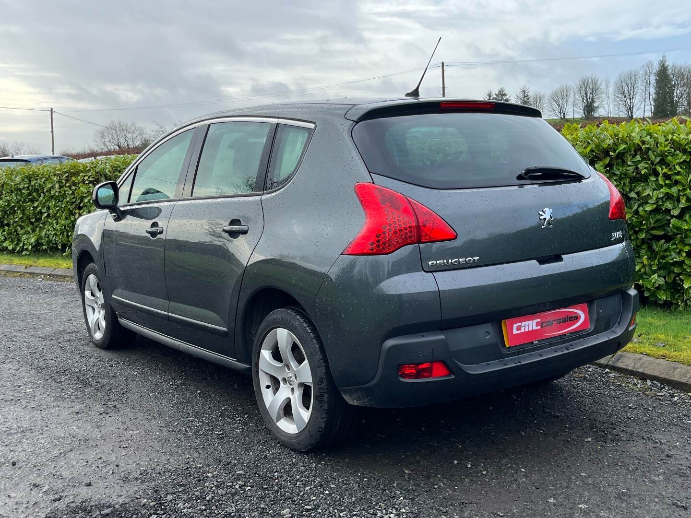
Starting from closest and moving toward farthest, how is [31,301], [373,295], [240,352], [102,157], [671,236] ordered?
[373,295] < [240,352] < [671,236] < [31,301] < [102,157]

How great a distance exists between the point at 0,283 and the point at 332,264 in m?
8.90

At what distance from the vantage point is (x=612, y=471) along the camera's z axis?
3.23m

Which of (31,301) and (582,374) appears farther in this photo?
(31,301)

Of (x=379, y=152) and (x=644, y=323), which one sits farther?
(x=644, y=323)

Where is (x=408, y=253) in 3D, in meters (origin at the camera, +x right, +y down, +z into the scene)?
(0.27, -0.02, 2.96)

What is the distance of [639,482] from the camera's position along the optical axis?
123 inches

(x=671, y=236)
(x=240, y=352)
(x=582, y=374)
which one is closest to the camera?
(x=240, y=352)

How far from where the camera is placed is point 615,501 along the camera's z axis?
2.95m

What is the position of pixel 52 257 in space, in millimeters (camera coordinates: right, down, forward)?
(-5272, -22, 12547)

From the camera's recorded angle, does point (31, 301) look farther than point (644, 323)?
Yes

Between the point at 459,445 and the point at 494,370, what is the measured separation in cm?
70

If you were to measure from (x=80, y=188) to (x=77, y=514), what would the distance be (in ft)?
31.1

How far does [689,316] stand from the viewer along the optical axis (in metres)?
5.73

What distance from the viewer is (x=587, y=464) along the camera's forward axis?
3314 millimetres

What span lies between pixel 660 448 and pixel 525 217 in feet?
4.54

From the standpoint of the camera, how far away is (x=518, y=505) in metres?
2.94

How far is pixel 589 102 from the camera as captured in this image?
2835 inches

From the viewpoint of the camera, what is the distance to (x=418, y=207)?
302cm

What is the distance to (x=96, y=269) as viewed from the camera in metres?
5.59

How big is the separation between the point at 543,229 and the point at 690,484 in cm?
129

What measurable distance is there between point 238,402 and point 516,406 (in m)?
1.69

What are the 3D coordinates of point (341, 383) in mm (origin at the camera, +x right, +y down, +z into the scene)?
(-18, 565, 3154)
